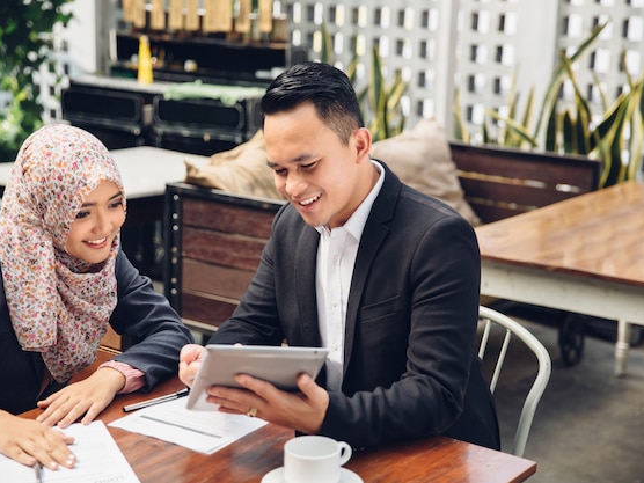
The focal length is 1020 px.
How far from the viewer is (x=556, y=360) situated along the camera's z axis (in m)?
5.00

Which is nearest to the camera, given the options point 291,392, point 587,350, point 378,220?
point 291,392

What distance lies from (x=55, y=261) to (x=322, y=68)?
0.71 m

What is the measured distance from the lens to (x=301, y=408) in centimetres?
173

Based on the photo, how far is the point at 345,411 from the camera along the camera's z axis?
1784 millimetres

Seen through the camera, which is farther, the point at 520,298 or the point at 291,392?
the point at 520,298

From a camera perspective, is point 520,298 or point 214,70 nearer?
point 520,298

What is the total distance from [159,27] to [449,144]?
2.61 metres

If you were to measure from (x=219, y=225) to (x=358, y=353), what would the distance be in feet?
7.61

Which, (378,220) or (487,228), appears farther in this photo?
(487,228)

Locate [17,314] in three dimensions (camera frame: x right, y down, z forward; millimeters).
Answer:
(-626, 150, 2104)

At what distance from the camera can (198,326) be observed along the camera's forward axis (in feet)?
14.6

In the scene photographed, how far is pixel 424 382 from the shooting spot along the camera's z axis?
6.21 feet

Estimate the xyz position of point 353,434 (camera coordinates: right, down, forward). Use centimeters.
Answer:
(6, 34, 178)

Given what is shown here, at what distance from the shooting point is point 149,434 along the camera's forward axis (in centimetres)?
186

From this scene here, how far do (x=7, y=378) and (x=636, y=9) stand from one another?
14.5ft

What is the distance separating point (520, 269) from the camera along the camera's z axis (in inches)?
132

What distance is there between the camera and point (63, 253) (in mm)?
2237

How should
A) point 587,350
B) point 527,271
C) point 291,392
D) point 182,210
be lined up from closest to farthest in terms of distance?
point 291,392
point 527,271
point 182,210
point 587,350

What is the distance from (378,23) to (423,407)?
505 cm

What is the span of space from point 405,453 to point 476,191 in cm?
344

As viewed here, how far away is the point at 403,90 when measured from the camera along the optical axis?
615 centimetres

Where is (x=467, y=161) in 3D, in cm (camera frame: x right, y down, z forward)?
(73, -40, 515)
